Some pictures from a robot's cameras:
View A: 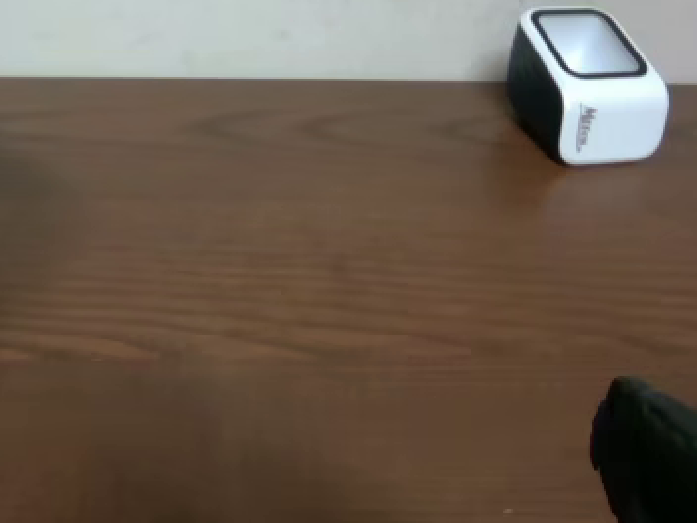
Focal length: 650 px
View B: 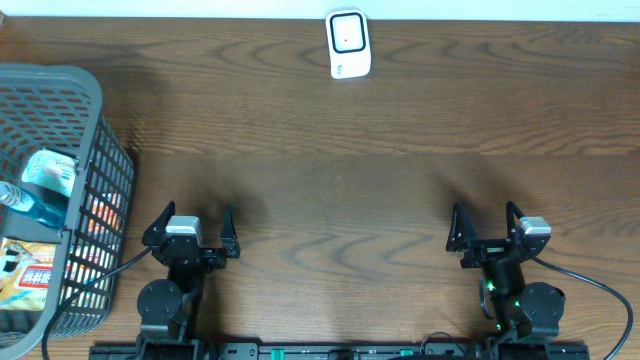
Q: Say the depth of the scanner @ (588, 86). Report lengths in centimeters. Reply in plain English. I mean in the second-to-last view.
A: 45.8 cm, roughly.
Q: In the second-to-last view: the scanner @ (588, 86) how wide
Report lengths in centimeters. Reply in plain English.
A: 12.1 cm wide.
